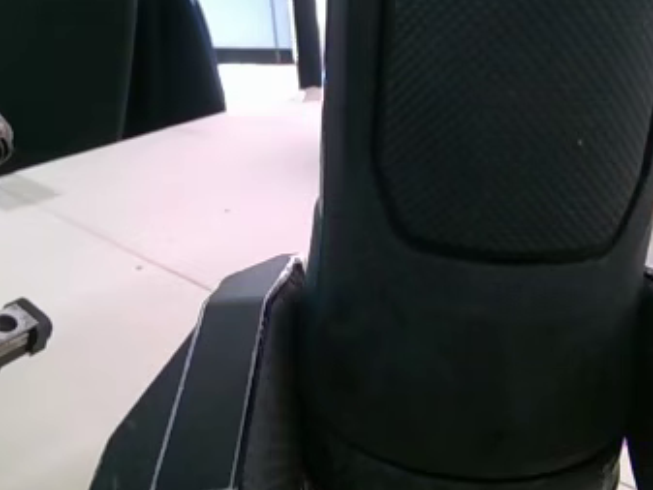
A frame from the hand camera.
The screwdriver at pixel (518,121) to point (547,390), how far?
Roughly 0.027 m.
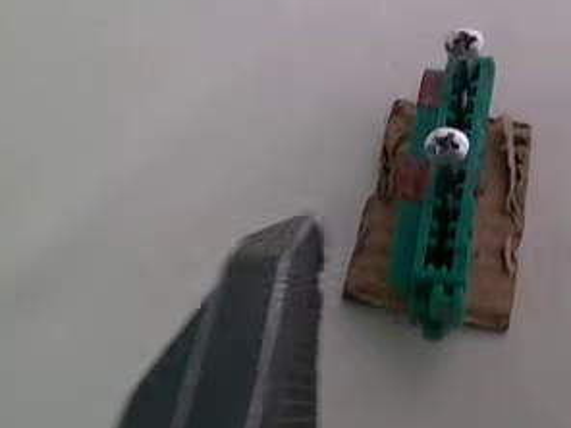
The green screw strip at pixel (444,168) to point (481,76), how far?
Roughly 0.020 m.
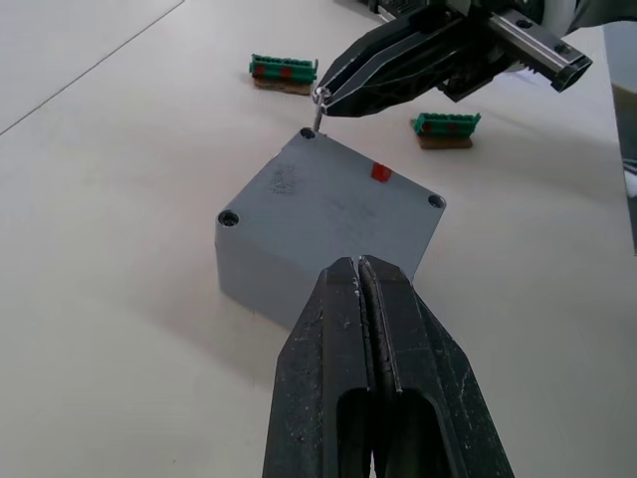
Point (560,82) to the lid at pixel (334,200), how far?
Roughly 0.096 m.
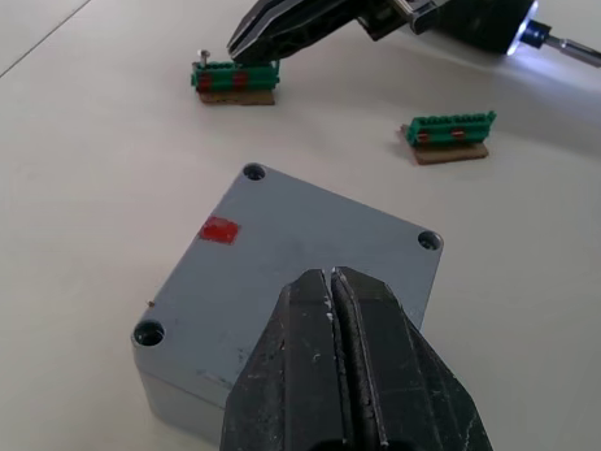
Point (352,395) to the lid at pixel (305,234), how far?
Roughly 0.102 m.
